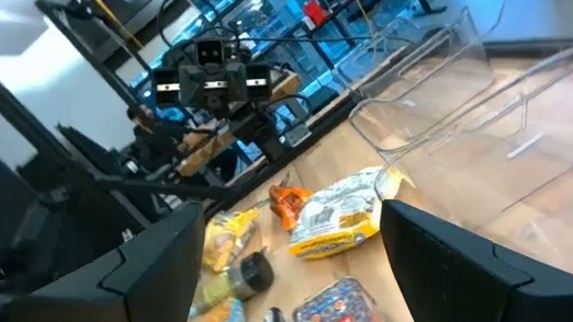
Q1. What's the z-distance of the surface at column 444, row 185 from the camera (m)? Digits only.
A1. 0.391

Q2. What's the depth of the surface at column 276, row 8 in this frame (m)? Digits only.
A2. 3.895

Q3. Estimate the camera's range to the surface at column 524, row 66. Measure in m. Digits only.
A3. 0.475

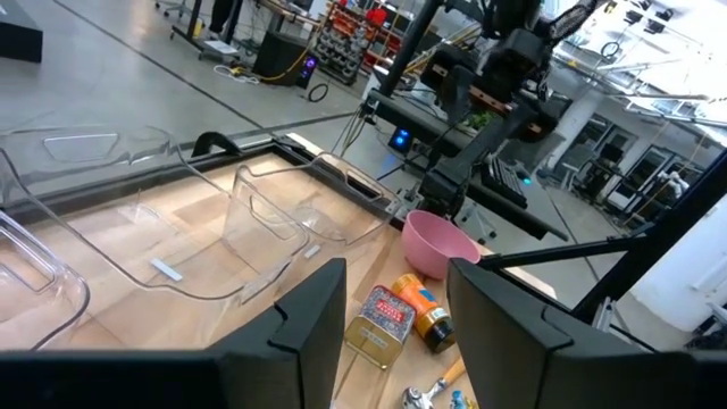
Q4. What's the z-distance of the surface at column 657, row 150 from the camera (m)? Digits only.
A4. 4.509

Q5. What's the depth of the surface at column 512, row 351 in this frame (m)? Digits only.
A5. 0.069

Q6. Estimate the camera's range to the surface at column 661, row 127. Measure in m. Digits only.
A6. 4.451

